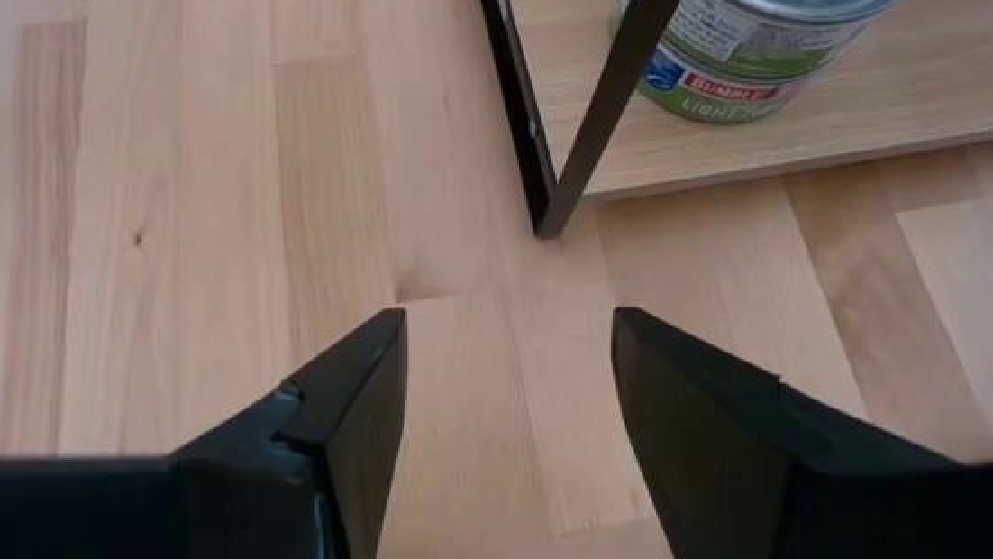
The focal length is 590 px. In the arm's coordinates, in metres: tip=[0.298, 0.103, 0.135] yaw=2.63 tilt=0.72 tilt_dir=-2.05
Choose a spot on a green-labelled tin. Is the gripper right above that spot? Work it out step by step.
Green-labelled tin: at (779, 0)
Going straight down, the gripper lands at: (488, 398)
Error right in the image ~ 0.090 m
Error up in the image ~ 0.110 m
Image right, in the arm's axes = (cos(yaw), sin(yaw)) = (cos(2.63), sin(2.63)) = (-0.872, 0.490)
Image up, in the arm's axes = (-sin(yaw), cos(yaw)) = (-0.490, -0.872)
Move = error right * image right + error up * image up = 0.090 * (-0.872, 0.490) + 0.110 * (-0.490, -0.872) = (-0.132, -0.052) m
New position = tip + move = (0.298, 0.103) + (-0.132, -0.052) = (0.166, 0.051) m
Length of the move = sqrt((-0.132)**2 + (-0.052)**2) = 0.142 m
Lined up (within 0.02 m)? 0.142 >= 0.02, so no
